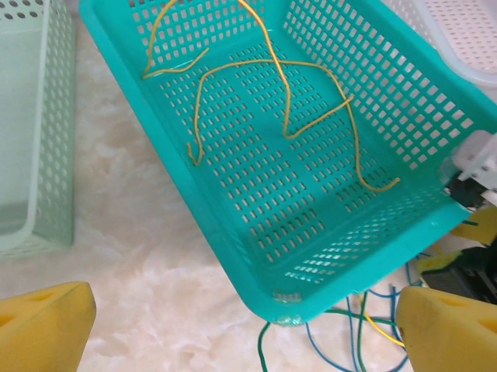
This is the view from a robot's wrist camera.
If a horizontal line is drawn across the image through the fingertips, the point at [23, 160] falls above it.
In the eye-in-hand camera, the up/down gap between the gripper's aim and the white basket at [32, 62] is 1.9 inches up.
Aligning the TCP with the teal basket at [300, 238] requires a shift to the right.
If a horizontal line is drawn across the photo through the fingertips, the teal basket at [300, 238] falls above it.
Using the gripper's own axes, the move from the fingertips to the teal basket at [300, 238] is 2.2 inches right, 4.2 inches down and 7.3 inches forward.
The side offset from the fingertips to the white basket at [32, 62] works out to 10.6 inches left.
